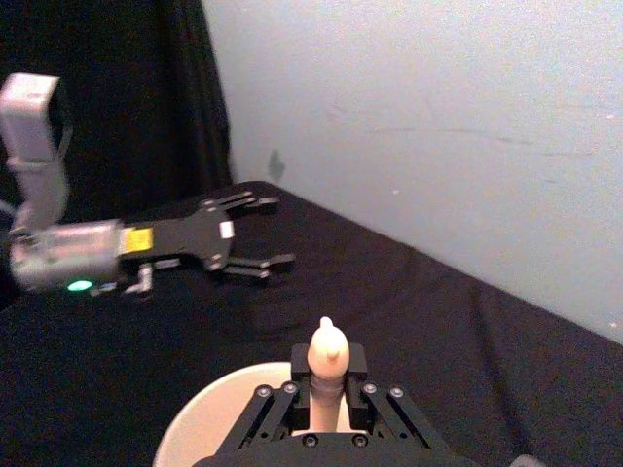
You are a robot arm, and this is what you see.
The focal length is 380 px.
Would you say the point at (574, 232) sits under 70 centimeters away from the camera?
Yep.
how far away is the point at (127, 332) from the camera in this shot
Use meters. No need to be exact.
0.43 meters.
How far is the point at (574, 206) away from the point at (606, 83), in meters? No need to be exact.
0.11 meters.
